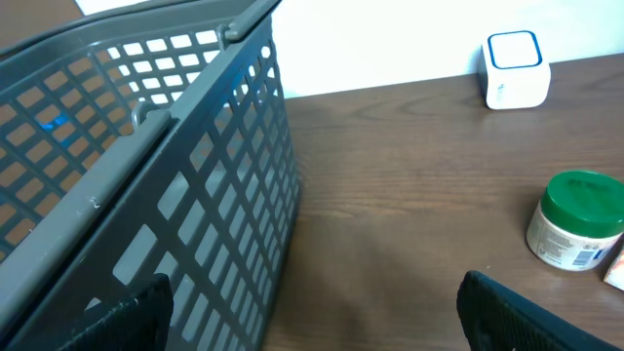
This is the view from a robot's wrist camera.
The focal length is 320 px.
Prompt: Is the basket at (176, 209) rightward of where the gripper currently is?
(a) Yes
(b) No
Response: (b)

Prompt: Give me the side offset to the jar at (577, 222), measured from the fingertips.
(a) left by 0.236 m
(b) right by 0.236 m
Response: (b)

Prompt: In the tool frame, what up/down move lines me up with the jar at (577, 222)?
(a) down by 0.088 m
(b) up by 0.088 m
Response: (a)

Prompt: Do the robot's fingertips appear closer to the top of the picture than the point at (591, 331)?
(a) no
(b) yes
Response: (b)

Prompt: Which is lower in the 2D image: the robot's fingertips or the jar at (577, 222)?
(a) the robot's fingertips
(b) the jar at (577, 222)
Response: (a)

